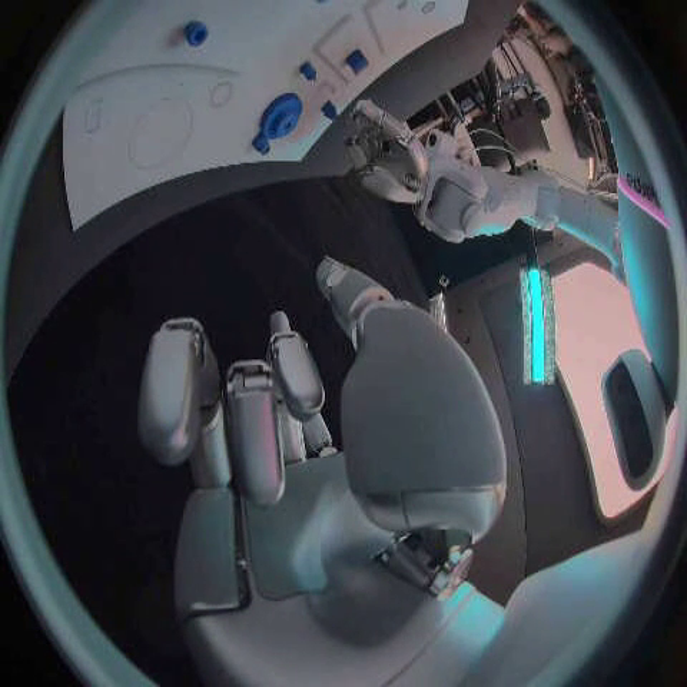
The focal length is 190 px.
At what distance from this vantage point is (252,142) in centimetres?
19.1

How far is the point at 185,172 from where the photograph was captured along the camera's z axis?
0.474ft

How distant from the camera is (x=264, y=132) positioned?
0.18m
